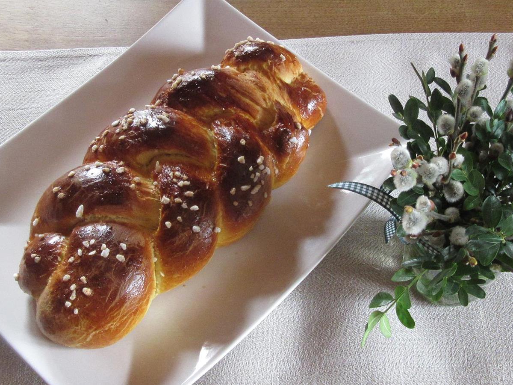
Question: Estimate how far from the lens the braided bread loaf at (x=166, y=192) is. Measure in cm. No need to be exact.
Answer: 52 cm

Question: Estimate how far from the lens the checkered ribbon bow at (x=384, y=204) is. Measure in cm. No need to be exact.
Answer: 49 cm

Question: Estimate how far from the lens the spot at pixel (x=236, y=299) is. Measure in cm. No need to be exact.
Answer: 54 cm

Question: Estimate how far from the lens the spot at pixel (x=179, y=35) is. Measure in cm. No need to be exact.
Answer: 66 cm

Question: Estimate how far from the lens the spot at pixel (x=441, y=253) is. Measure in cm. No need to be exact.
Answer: 45 cm

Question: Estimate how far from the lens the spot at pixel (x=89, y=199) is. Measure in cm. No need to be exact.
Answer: 51 cm

